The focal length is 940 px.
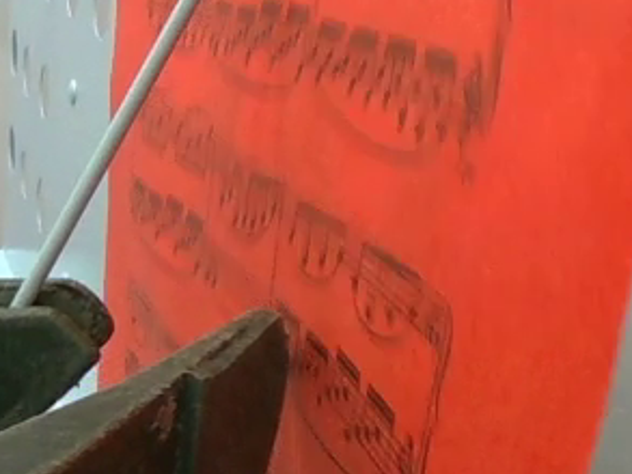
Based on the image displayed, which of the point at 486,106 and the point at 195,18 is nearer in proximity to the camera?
the point at 486,106

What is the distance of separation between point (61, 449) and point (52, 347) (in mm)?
89

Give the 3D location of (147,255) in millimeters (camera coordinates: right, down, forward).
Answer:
(-36, 4, 226)

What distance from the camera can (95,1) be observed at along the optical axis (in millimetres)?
296

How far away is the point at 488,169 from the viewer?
10.9 centimetres

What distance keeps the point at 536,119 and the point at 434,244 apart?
0.93 inches

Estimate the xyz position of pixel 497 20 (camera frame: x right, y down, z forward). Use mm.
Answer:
(21, -26, 108)

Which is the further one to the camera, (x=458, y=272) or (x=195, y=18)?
(x=195, y=18)

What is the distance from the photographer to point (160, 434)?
0.349 feet

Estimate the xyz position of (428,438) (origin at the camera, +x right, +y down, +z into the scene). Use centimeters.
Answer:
(1.5, 2.6, 12.2)

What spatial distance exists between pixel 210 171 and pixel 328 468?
0.070m

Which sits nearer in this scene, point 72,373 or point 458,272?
point 458,272

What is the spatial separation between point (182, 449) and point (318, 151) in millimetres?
54

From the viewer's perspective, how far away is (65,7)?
330 mm

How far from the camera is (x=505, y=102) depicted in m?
0.107

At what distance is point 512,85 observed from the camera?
10.6 cm

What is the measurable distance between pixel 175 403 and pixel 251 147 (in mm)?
69

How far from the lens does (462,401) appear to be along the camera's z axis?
0.378ft

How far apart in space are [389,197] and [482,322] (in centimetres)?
2.5

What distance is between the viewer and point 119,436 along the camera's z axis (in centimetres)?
9.9

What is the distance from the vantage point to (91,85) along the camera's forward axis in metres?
0.303
